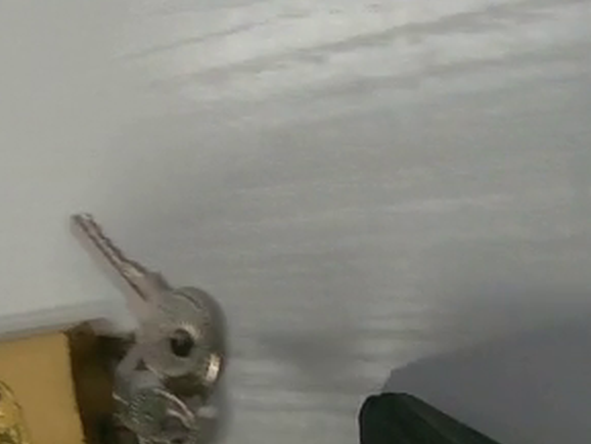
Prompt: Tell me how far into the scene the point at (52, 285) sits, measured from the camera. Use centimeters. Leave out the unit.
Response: 18

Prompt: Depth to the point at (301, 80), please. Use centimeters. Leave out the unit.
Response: 15

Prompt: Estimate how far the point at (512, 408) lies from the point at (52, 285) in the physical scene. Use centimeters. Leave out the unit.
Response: 10

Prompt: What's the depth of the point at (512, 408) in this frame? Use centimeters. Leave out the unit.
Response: 15

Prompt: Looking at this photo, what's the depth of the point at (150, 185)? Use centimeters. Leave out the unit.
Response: 17

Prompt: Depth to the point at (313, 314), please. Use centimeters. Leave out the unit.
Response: 16

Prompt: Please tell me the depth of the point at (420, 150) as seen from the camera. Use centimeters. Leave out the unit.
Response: 15

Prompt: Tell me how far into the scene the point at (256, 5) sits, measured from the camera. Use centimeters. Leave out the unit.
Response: 16

